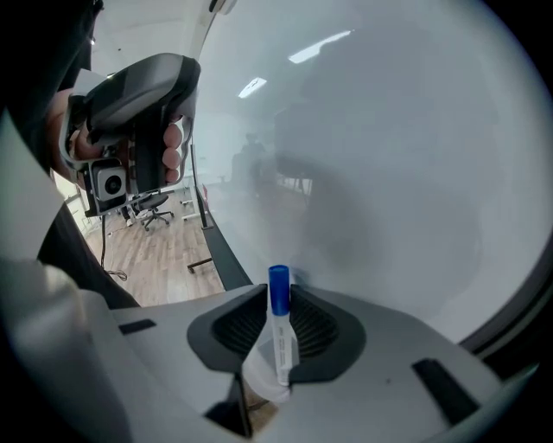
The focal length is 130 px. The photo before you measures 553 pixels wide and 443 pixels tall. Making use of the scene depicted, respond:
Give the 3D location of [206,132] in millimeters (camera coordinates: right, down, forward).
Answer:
(-220, -265, 323)

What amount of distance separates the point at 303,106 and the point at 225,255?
31.4cm

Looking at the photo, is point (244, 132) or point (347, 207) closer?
point (347, 207)

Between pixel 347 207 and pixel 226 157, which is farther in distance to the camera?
pixel 226 157

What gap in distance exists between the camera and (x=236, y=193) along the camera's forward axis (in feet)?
0.67

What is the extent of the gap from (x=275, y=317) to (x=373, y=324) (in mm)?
80

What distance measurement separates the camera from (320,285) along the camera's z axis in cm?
9.8

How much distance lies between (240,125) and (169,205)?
11.510 feet

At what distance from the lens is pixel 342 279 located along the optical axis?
8.1 centimetres

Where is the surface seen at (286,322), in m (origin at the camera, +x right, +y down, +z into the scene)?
(0.007, 0.093, 0.101)

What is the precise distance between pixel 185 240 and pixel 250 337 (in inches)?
80.14

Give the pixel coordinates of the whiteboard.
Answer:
[390, 129]

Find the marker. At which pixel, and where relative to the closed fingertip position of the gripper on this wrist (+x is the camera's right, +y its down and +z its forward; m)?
(279, 293), offset (0.007, 0.009, -0.005)

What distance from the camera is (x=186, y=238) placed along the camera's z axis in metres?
1.65

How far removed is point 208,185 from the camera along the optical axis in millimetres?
396

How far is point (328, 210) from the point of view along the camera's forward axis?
8.1 cm

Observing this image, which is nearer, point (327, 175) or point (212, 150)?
point (327, 175)

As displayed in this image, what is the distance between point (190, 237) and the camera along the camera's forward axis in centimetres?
166.1

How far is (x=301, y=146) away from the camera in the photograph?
85mm
